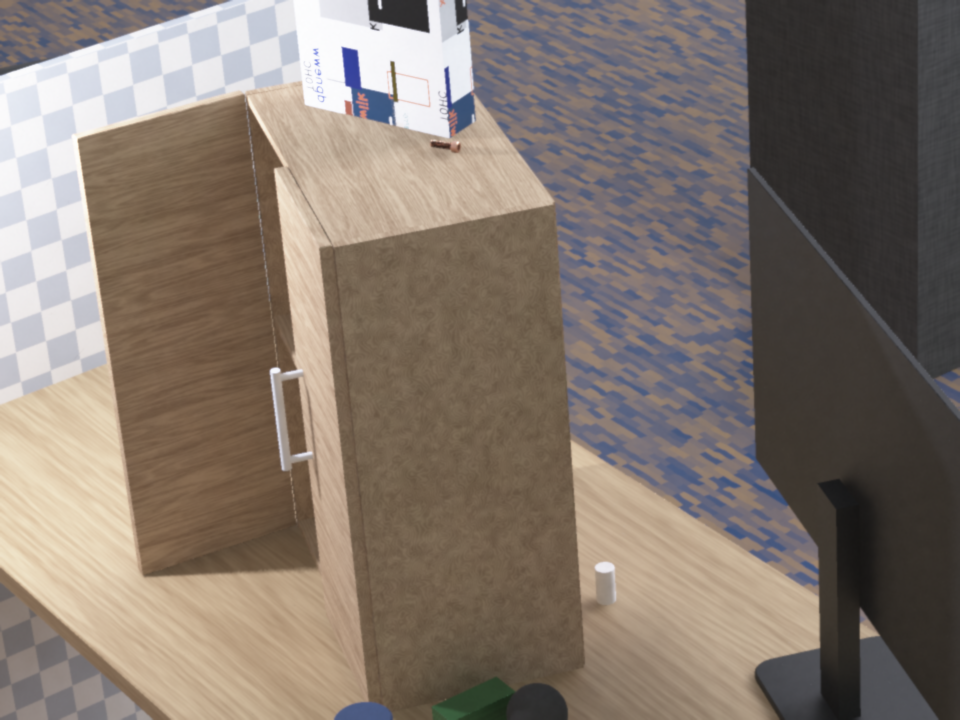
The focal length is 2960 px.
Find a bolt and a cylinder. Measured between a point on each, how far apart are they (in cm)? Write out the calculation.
Bolt: pixel (447, 145), depth ≈ 316.1 cm
Cylinder: pixel (605, 583), depth ≈ 341.0 cm
Difference in the image plane ≈ 51.8 cm
Depth difference = 341.0 - 316.1 = 24.9 cm
Total distance = √(difference in the image plane² + depth difference²) = √(51.8² + 24.9²) = 57.5 cm
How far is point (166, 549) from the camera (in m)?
3.546
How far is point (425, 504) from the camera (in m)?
3.161
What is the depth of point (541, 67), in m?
7.001
